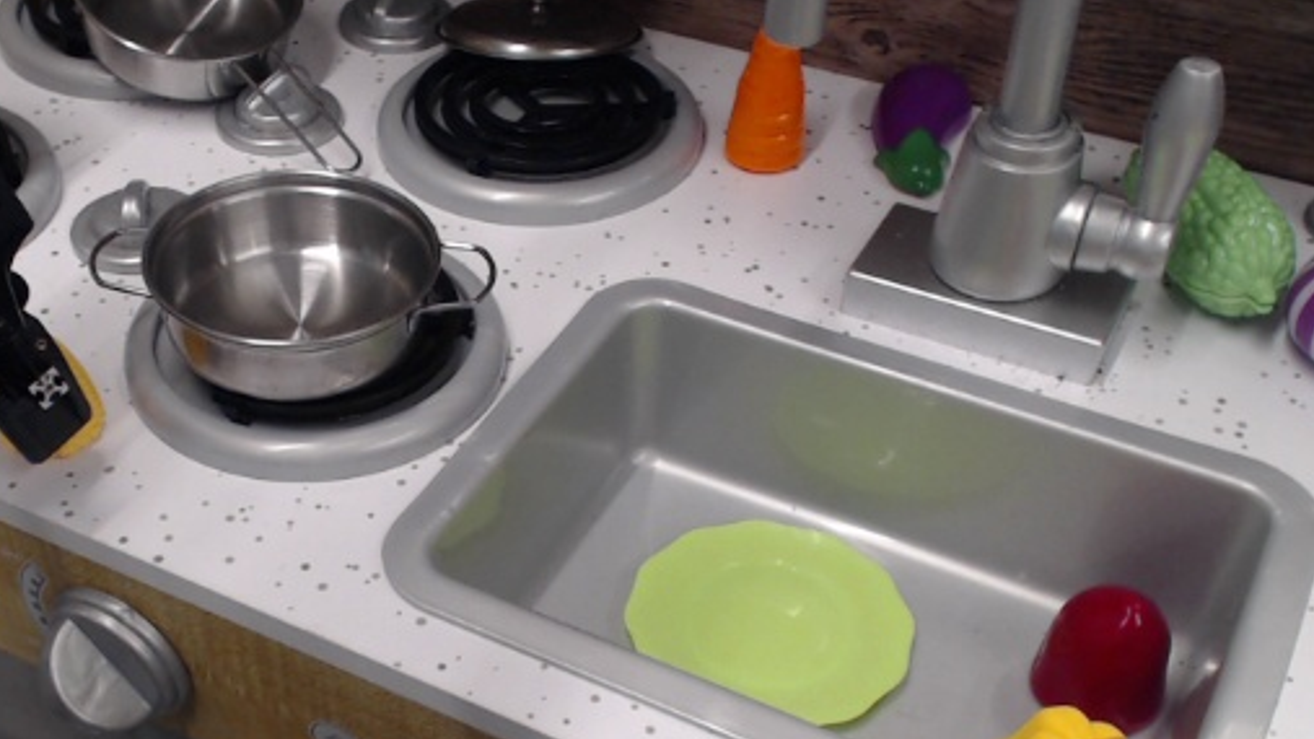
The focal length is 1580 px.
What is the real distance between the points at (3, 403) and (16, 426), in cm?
1.1
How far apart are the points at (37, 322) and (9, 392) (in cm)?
2.3
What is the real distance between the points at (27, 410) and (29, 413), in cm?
0.1
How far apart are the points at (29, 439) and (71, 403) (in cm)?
2.1
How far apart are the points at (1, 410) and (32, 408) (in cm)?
1.0
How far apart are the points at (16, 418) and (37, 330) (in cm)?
2.8
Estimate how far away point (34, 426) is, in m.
0.497
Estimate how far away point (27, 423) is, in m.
0.483
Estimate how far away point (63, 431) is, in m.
0.506
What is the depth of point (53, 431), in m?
0.503
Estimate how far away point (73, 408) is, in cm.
50.5
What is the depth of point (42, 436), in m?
0.501
